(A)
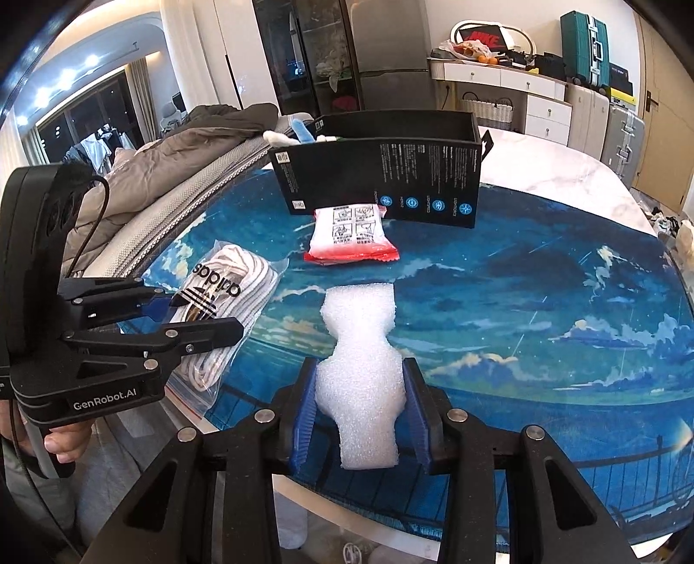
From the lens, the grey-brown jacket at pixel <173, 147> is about 740 mm away.
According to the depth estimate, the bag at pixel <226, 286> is 144 mm from the camera.
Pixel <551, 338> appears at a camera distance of 115 mm.
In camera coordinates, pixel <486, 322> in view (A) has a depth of 130 mm.
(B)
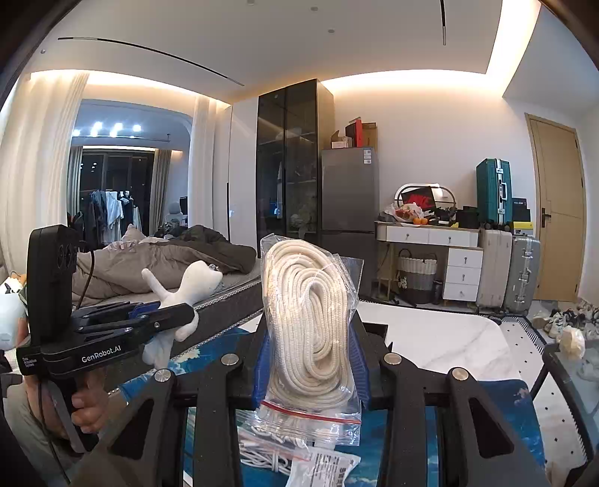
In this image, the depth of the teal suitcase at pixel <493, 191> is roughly 1420 mm.
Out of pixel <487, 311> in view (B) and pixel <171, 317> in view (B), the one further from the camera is pixel <487, 311> in view (B).
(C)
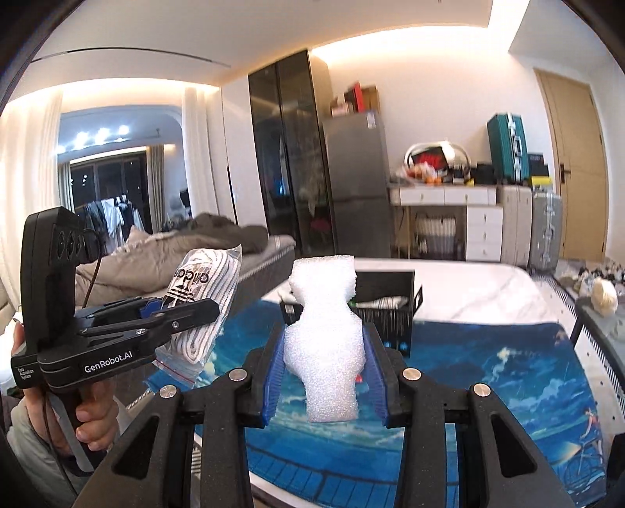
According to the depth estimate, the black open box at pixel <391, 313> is 238 mm from the camera.
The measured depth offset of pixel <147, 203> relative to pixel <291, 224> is 776 mm.
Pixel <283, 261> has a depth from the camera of 1344 mm.
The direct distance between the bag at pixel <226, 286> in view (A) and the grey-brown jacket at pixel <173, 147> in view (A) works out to 1084 mm.
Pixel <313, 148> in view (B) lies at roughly 2073 mm from the camera.
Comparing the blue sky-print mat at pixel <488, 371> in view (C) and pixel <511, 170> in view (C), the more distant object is pixel <511, 170> in view (C).
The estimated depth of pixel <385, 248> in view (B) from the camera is 2145 mm.
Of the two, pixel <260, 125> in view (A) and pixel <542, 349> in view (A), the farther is pixel <260, 125> in view (A).
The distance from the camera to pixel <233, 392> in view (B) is 61 mm.
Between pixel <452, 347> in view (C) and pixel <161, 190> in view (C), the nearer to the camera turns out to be pixel <452, 347> in view (C).
